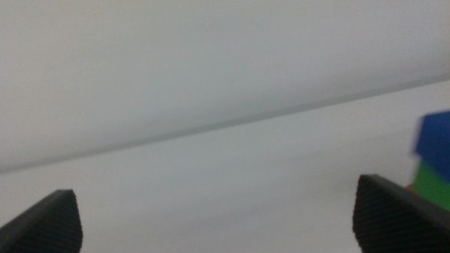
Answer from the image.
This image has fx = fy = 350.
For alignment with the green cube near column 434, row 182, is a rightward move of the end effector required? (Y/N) Y
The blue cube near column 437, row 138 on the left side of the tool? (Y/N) N
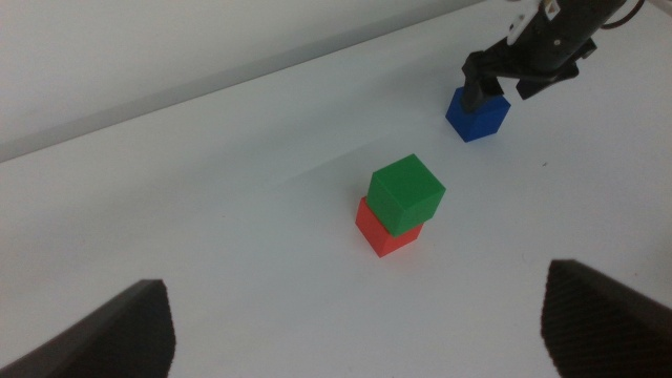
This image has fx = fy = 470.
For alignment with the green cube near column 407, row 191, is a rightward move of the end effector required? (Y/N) Y
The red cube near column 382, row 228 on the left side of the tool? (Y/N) N
